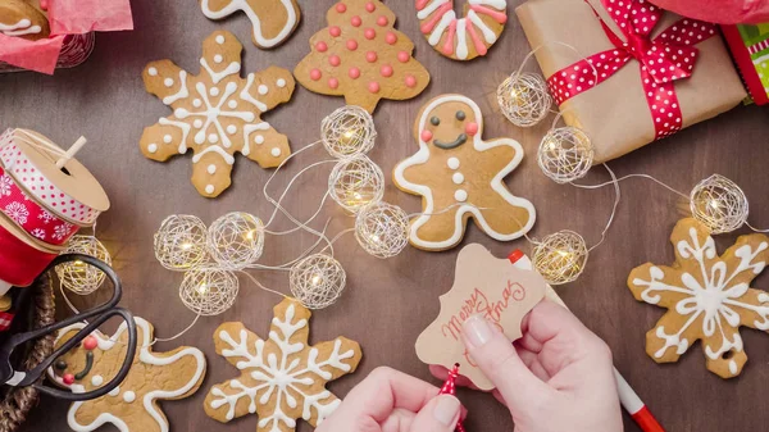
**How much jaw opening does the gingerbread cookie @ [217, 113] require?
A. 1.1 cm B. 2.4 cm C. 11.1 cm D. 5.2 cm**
C

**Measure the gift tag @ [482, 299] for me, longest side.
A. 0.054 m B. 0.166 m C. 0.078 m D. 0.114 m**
C

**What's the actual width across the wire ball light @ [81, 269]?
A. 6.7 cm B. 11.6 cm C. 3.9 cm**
C

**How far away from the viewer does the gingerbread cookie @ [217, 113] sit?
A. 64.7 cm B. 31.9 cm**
A

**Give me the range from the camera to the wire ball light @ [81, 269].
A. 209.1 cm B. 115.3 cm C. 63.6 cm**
C

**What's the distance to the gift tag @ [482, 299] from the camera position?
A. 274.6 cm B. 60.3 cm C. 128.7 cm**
B

